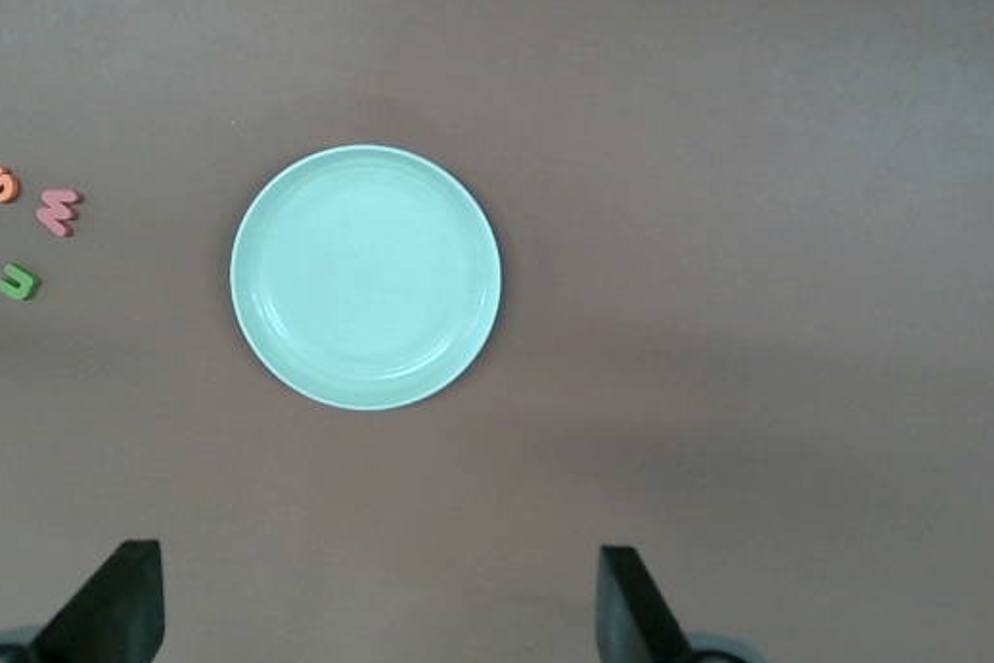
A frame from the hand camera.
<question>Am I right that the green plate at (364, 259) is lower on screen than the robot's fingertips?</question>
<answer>No.</answer>
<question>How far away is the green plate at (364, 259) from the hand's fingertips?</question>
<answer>16.2 in.</answer>
